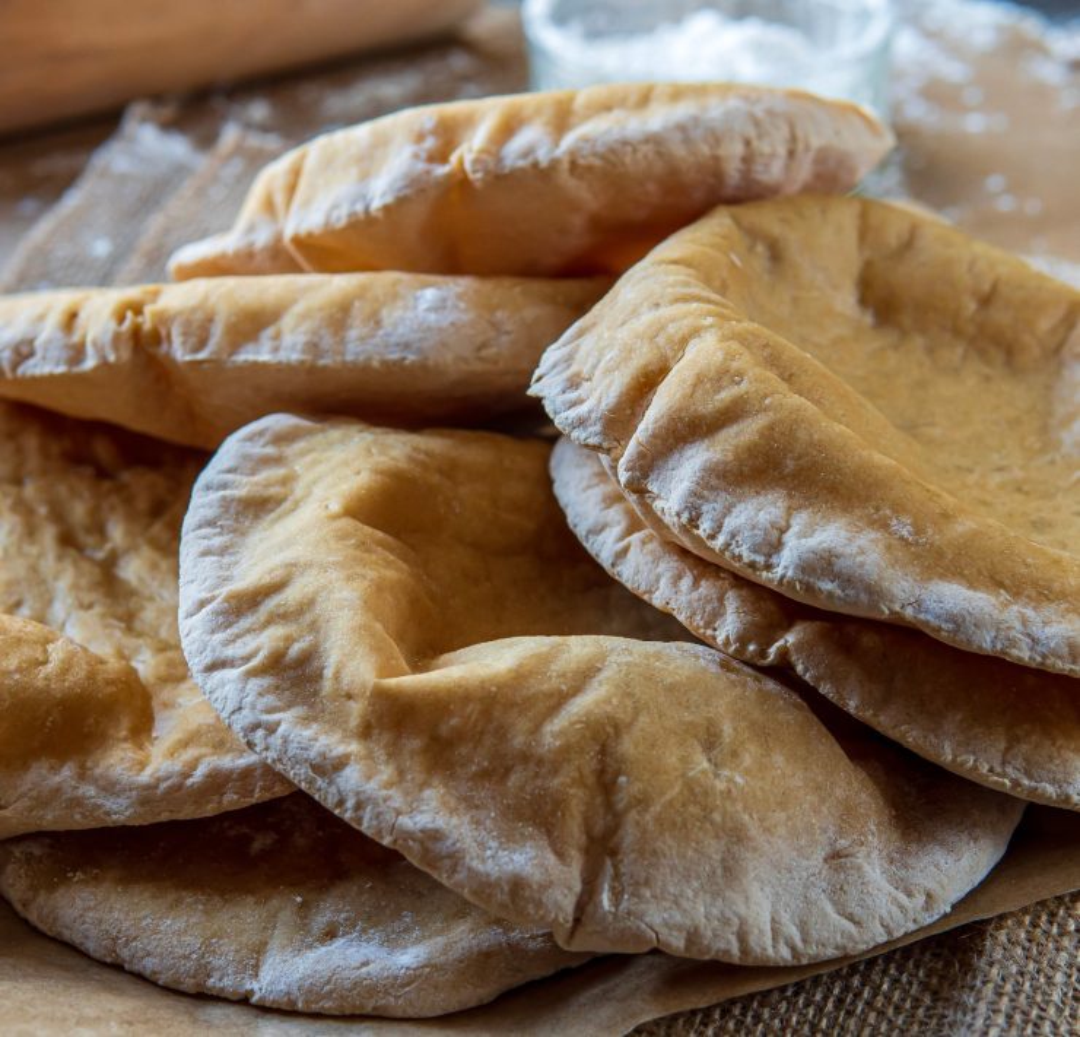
Q: Roughly how long would you say the flatbread @ x=543, y=709 is in mm? Leave out the unit.
A: 155
